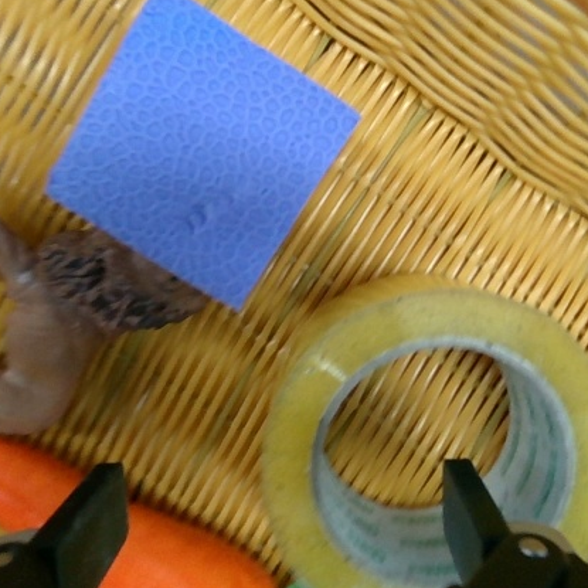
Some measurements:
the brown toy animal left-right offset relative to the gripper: Left 3 inches
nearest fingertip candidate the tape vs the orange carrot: The tape
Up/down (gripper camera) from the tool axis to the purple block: Up
